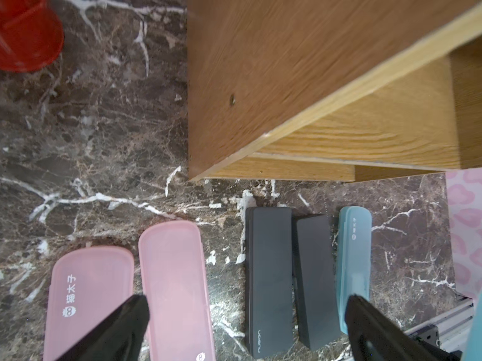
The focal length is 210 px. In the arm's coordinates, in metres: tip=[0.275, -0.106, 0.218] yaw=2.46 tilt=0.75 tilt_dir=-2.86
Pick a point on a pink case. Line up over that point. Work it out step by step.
Pink case: pixel (172, 257)
Spot straight below the gripper: (176, 249)
Offset right in the picture ~ -0.004 m
Offset up in the picture ~ -0.010 m
Picture right, in the arm's axes = (cos(yaw), sin(yaw)) = (cos(2.46), sin(2.46)) = (-0.777, 0.630)
Picture up, in the arm's axes = (-sin(yaw), cos(yaw)) = (-0.630, -0.777)
Move = offset right * picture right + offset up * picture up = -0.004 * (-0.777, 0.630) + (-0.010) * (-0.630, -0.777) = (0.009, 0.005) m
Goal = tip + move = (0.275, -0.106) + (0.009, 0.005) = (0.284, -0.101) m
Length of the move = sqrt(0.009**2 + 0.005**2) = 0.010 m
Lined up to begin with (within 0.02 m)? 0.010 < 0.02, so yes
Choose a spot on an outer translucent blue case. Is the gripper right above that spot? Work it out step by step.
Outer translucent blue case: pixel (354, 253)
Spot straight below the gripper: (176, 249)
Offset right in the picture ~ 0.321 m
Offset up in the picture ~ -0.031 m
Picture right, in the arm's axes = (cos(yaw), sin(yaw)) = (cos(2.46), sin(2.46)) = (-0.777, 0.630)
Picture up, in the arm's axes = (-sin(yaw), cos(yaw)) = (-0.630, -0.777)
Move = offset right * picture right + offset up * picture up = 0.321 * (-0.777, 0.630) + (-0.031) * (-0.630, -0.777) = (-0.230, 0.226) m
Goal = tip + move = (0.275, -0.106) + (-0.230, 0.226) = (0.045, 0.120) m
Length of the move = sqrt((-0.230)**2 + 0.226**2) = 0.322 m
Lined up (within 0.02 m)? 0.322 >= 0.02, so no
